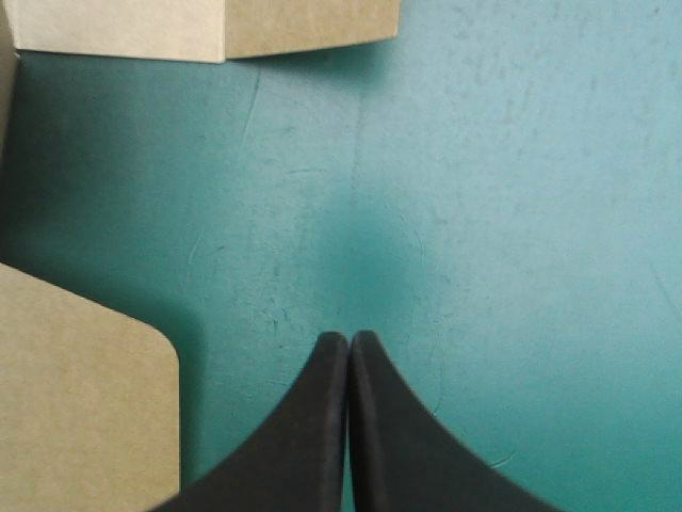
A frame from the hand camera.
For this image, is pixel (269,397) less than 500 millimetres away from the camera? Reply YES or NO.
YES
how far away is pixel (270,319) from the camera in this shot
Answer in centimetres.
It's about 27.0 centimetres away.
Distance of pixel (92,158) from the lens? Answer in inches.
Pixel (92,158) sits about 10.5 inches away.
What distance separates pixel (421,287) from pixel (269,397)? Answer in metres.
~0.097 metres
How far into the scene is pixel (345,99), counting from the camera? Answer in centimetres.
Somewhere near 25.9 centimetres.
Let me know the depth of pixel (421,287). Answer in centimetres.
About 26.5 centimetres from the camera.
